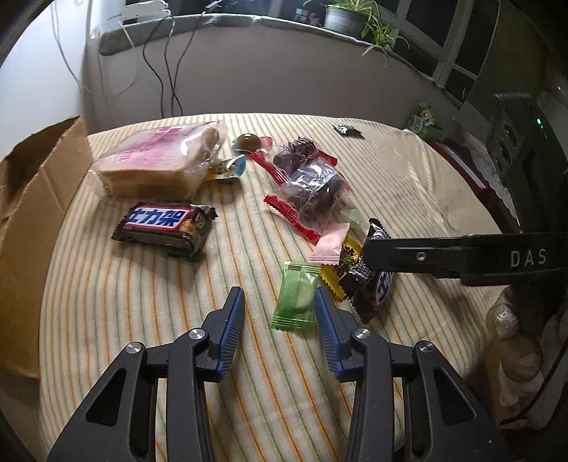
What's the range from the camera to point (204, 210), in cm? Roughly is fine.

14 centimetres

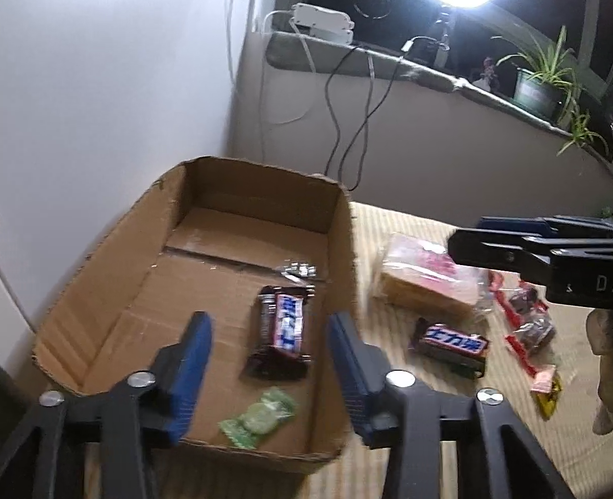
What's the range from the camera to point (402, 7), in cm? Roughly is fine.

144 centimetres

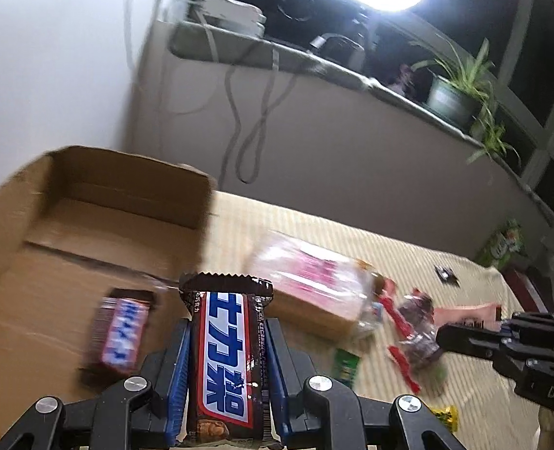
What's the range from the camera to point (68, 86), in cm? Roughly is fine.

27 centimetres

